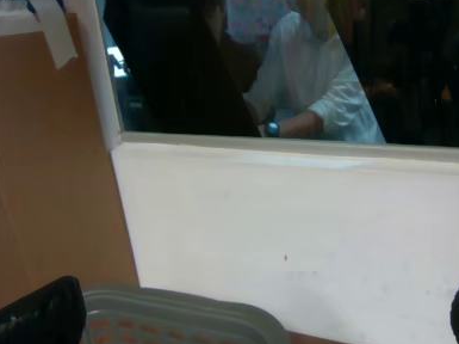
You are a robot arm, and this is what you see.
Input: Sideways adjustment for the grey basket at (160, 333), in cm? No need to be exact. Positive means right.
Output: -12
Input: How much more must the gripper move forward for its fingers to be level with the grey basket at (160, 333), in cm? No need to be exact.
Output: 25
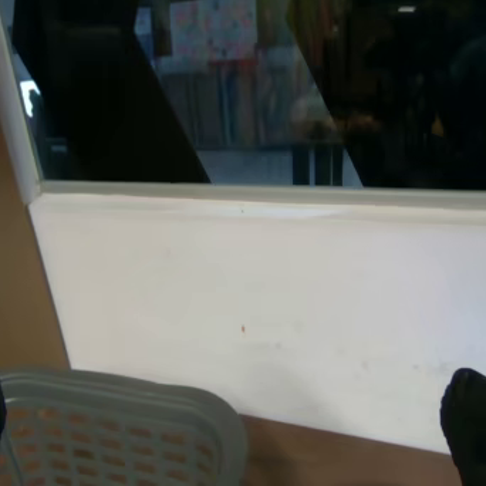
Input: Sideways adjustment for the grey basket at (104, 429), in cm? No need to be exact. Count right as positive.
Output: -11
Input: How much more must the gripper move forward for its fingers to be level with the grey basket at (104, 429), in cm? No need to be exact.
Output: 25
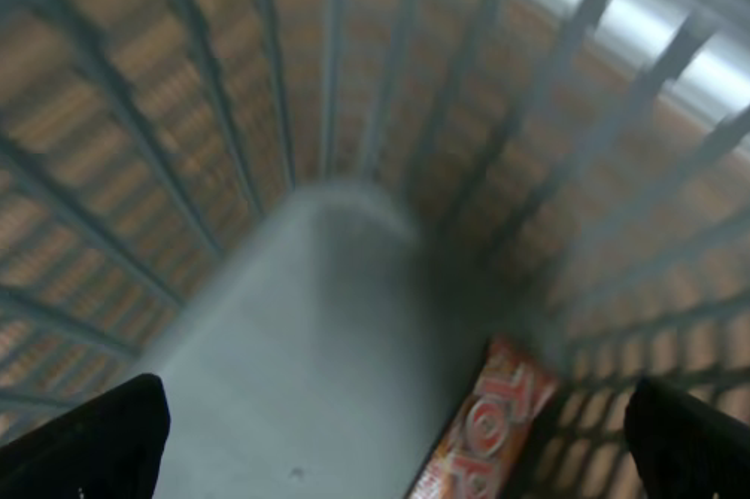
Input: Sideways adjustment for the red snack bag at (465, 474), in cm? No need to be exact. Use signs: + is right.
Output: +4
Input: How much more must the gripper move forward for its fingers to be level with the red snack bag at (465, 474), in cm? No need to be exact.
Output: 12
